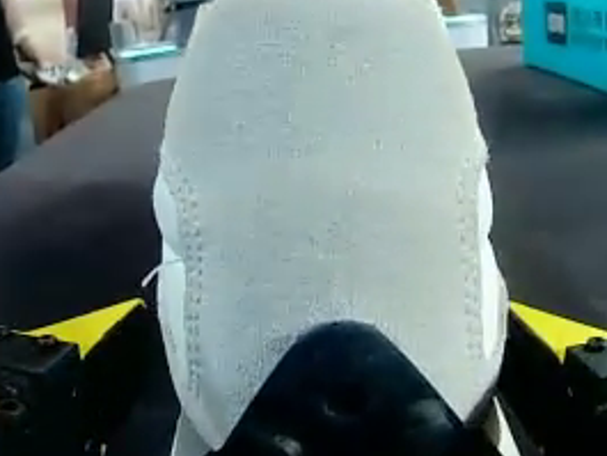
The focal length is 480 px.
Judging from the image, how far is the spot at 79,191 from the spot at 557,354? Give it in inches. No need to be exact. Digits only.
14
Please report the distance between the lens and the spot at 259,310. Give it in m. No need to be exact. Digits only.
0.07
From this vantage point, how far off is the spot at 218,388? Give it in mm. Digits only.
74
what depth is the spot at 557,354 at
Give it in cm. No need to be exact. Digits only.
8
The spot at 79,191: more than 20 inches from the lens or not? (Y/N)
N.
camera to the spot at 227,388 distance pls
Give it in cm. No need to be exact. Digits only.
7
